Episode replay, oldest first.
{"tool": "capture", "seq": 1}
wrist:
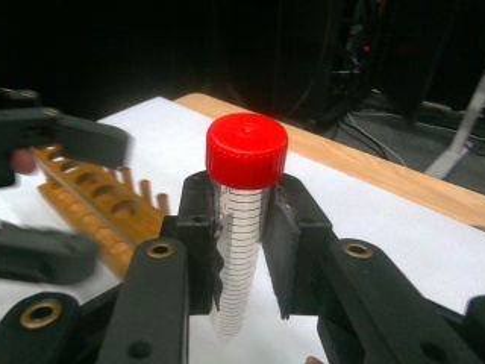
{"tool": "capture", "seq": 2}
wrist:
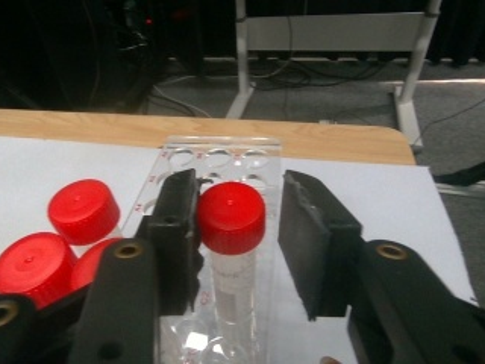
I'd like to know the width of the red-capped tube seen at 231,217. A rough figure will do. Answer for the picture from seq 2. 17 millimeters
